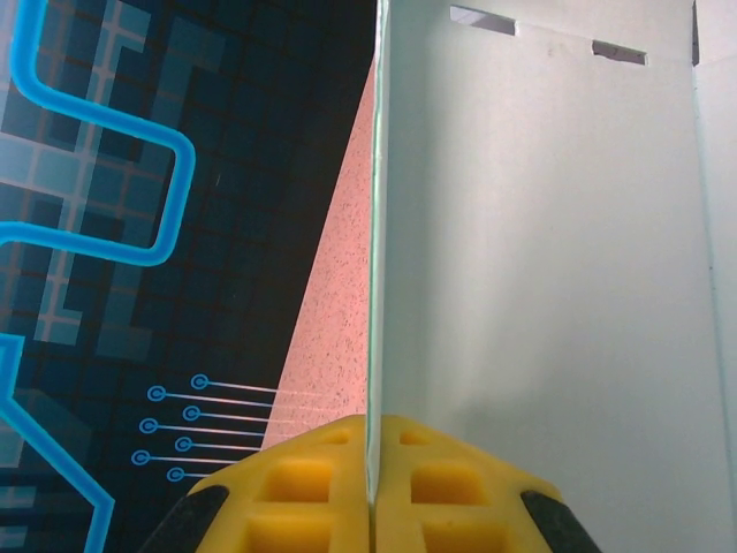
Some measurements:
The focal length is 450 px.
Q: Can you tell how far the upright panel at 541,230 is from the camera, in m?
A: 0.113
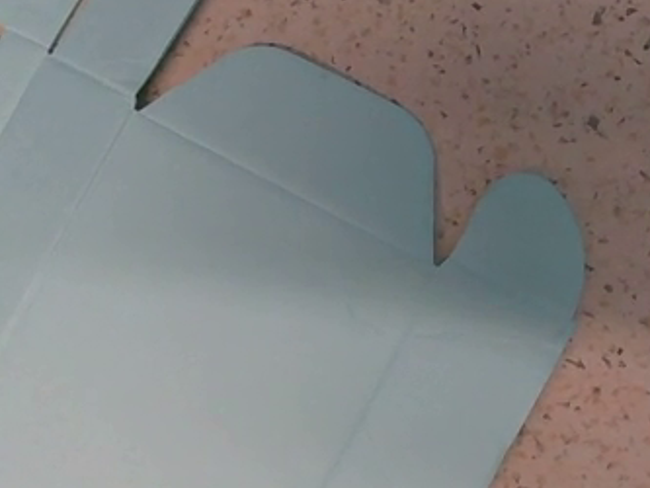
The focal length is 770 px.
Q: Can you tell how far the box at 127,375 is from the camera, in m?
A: 0.226
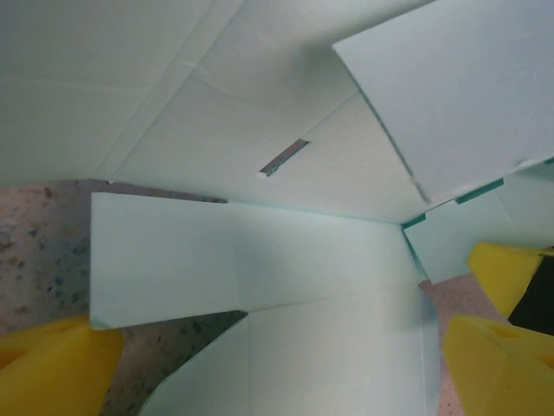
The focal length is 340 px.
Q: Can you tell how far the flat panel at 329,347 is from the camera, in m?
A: 0.147
